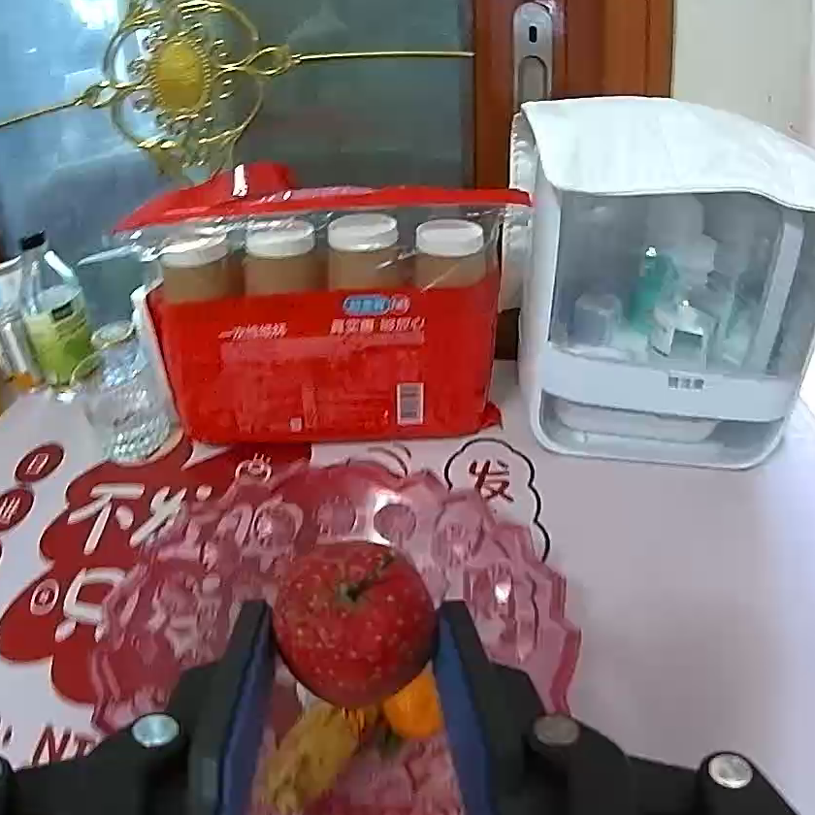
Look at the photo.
What is the depth value of the orange located at x=411, y=712? 30.5 cm from the camera.
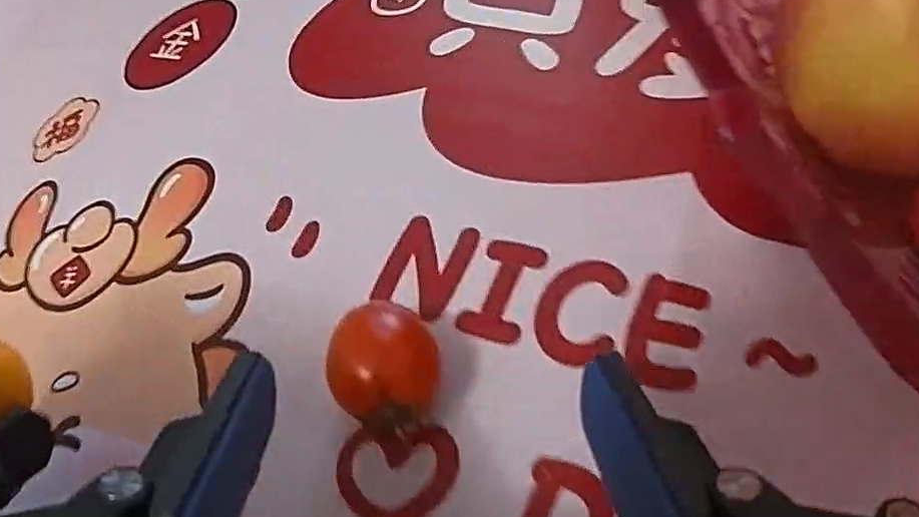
What is the depth value of the tomato located at x=383, y=361? 13.5 cm from the camera.
